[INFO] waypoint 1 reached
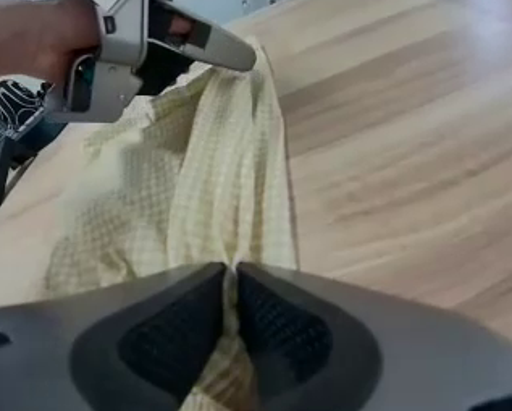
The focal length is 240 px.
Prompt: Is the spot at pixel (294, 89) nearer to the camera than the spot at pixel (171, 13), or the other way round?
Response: the spot at pixel (171, 13)

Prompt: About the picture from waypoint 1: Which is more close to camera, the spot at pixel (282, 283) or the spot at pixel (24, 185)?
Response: the spot at pixel (282, 283)

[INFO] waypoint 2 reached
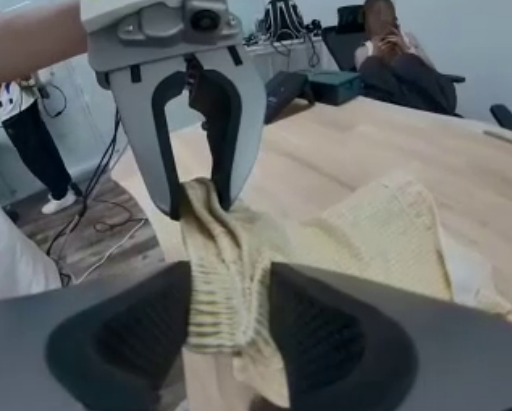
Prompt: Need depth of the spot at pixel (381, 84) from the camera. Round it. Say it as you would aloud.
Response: thirty-seven inches

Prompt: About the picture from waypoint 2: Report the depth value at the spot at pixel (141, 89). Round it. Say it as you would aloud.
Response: five inches

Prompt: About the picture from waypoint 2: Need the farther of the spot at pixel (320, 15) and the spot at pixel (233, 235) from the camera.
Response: the spot at pixel (320, 15)

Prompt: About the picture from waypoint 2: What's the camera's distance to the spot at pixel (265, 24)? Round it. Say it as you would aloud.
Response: seventy-two inches

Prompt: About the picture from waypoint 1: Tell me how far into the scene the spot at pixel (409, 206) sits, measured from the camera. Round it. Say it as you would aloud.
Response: four inches

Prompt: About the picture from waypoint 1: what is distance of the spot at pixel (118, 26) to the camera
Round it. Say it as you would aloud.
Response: four inches

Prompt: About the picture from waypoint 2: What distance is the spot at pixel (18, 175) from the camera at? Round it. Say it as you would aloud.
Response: sixty-seven inches

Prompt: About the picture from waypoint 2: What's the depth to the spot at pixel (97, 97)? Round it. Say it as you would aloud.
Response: seventy-two inches

